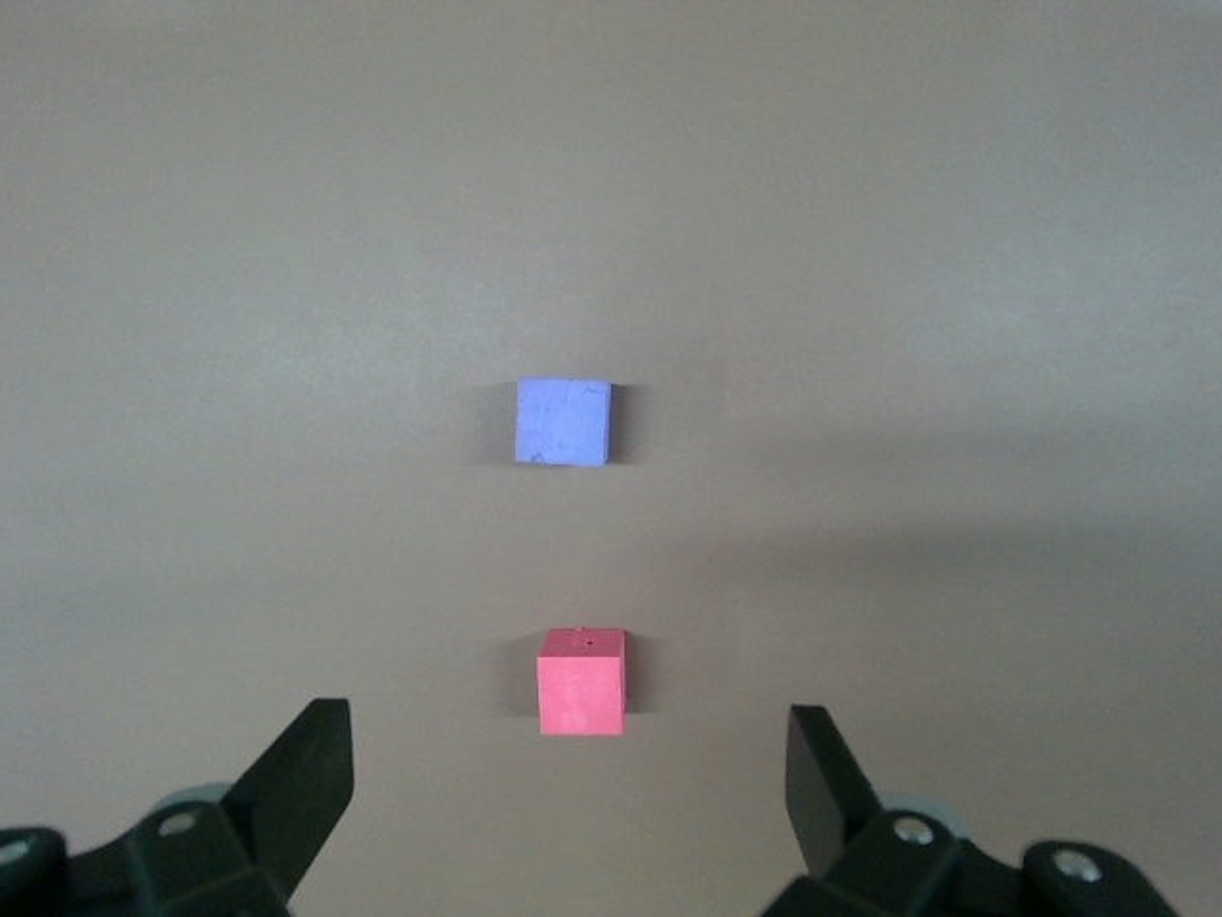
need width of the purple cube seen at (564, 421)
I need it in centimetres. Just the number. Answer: 6.3
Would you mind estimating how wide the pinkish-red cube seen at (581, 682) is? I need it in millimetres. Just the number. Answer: 63
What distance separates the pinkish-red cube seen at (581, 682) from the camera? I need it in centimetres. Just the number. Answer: 52.8
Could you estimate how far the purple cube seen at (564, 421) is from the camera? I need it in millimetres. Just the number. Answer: 508
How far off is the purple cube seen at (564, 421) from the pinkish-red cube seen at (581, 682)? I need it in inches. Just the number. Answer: 7.4
